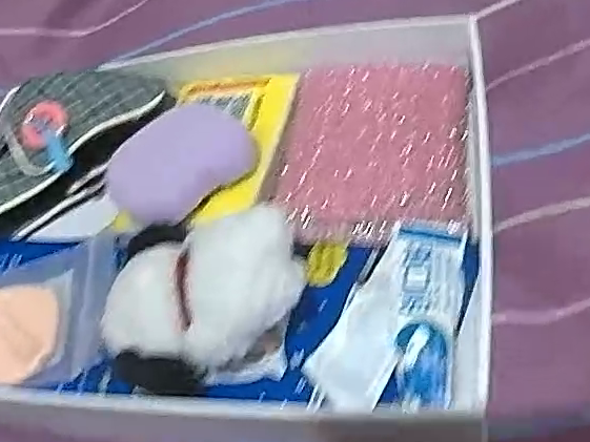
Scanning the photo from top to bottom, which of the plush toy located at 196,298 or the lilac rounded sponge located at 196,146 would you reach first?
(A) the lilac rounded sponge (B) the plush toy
A
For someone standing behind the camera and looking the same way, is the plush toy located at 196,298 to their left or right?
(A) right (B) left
B
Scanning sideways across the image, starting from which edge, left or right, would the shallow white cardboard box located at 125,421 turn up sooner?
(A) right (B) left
B
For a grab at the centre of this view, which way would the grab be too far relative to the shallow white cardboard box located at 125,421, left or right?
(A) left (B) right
B
